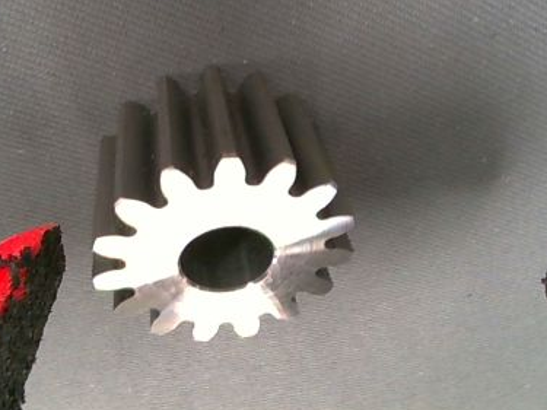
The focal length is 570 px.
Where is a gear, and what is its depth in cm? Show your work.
Pixel: (219, 216)
Edges: (95, 204), (342, 204)
Size in pixels = 342 - 95 = 247 px
Real size ≈ 3.9 cm
Depth = focal length * real size / size in pixels = 570 * 3.9 / 247 = 9.0 cm
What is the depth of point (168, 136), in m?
0.09
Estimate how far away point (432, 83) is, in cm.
11.0
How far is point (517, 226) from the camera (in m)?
0.14
